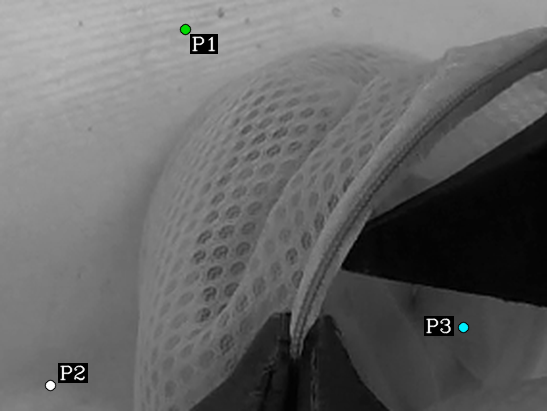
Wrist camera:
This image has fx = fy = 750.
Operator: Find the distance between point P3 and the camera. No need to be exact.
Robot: 24cm
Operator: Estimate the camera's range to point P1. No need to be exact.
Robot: 24cm
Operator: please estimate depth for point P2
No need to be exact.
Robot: 23cm
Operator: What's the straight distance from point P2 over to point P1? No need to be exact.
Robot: 12cm
